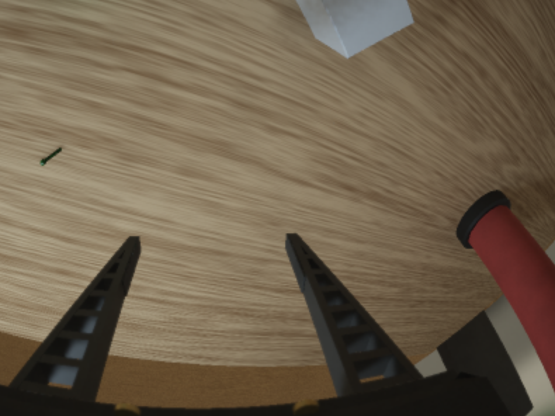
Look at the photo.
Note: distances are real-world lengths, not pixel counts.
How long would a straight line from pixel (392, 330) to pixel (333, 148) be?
18.2 inches
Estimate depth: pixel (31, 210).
9.0 inches
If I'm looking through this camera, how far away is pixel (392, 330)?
23.3 inches
